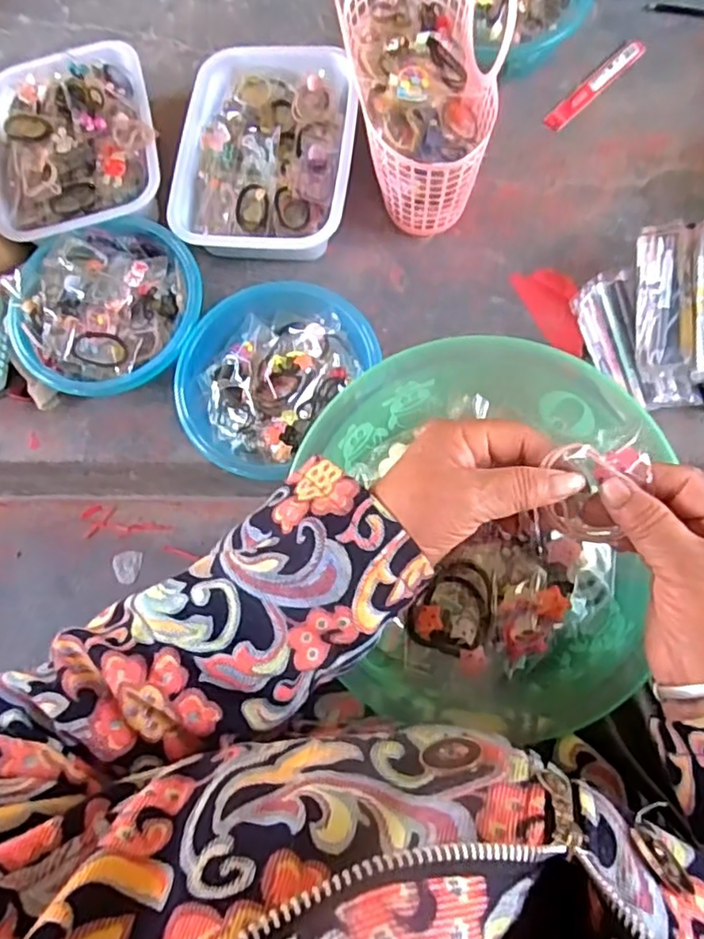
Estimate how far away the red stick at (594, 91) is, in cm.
81.1
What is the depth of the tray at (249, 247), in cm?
78.8
